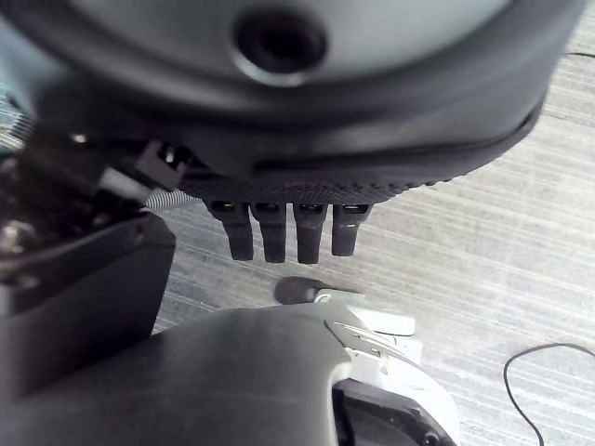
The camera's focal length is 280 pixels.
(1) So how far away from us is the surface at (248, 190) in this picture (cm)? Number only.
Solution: 8.1
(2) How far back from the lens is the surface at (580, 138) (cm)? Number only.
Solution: 57.5
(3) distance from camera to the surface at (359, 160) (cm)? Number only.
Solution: 6.7
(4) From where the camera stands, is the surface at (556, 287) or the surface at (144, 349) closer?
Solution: surface at (144, 349)
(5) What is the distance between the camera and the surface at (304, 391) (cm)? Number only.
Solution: 6.2
